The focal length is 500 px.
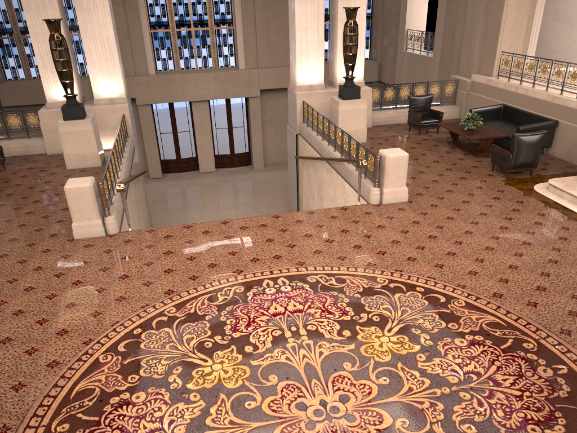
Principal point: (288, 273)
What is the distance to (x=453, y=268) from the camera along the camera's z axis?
6.30m

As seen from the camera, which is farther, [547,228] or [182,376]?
[547,228]

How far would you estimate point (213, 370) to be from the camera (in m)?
4.74

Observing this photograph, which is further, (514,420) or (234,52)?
(234,52)

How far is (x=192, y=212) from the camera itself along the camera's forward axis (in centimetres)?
1596

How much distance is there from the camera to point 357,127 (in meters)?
11.4

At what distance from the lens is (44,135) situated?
11.2 metres

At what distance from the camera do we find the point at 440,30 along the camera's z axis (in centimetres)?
1457

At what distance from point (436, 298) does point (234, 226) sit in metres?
3.33

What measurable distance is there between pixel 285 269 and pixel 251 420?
8.52 ft

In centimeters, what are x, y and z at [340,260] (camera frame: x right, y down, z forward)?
(69, -17, 657)

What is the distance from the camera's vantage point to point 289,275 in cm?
628

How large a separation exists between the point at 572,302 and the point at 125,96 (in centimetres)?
1015

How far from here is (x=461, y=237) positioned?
23.2 ft

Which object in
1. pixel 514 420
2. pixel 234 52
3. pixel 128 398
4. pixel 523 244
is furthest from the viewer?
pixel 234 52

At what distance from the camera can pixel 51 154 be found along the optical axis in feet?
37.5

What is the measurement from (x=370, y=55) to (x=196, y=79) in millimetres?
6928

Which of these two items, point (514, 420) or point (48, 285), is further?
point (48, 285)

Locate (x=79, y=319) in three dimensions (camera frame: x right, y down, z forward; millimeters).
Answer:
(-2329, 518, 5539)

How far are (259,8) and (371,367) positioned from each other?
1614 cm

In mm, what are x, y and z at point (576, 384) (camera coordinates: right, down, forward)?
(2573, 990, 4441)

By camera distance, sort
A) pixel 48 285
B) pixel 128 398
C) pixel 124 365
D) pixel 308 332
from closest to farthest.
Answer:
pixel 128 398 → pixel 124 365 → pixel 308 332 → pixel 48 285

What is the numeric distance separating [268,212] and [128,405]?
38.8ft
